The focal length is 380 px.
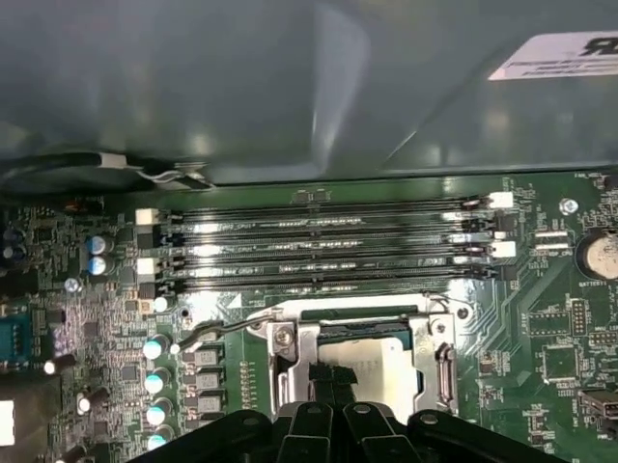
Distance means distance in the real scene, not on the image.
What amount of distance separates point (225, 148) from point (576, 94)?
0.329 feet

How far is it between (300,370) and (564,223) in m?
0.140

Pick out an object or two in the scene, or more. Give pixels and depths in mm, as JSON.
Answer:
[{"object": "green motherboard", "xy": [541, 323], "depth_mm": 177}]

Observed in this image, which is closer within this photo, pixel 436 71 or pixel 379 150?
pixel 436 71

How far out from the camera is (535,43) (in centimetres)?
6.1

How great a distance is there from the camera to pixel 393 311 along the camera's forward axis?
17.4 cm

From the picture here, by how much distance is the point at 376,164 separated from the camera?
0.509 feet

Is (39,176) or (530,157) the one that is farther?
(530,157)

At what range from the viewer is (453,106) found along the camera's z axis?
8.9cm

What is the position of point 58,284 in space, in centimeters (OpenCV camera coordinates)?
(-11.5, 2.2, 17.5)

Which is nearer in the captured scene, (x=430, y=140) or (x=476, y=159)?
(x=430, y=140)

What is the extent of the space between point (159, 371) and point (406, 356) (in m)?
0.110

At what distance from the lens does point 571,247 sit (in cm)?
17.7

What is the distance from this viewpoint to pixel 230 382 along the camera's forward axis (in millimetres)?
175

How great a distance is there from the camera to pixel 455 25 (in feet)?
0.180

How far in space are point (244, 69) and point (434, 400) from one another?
15.8 centimetres

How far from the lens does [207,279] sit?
174mm

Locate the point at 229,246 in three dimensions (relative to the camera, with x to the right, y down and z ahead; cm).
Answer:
(-3.5, 0.4, 17.4)
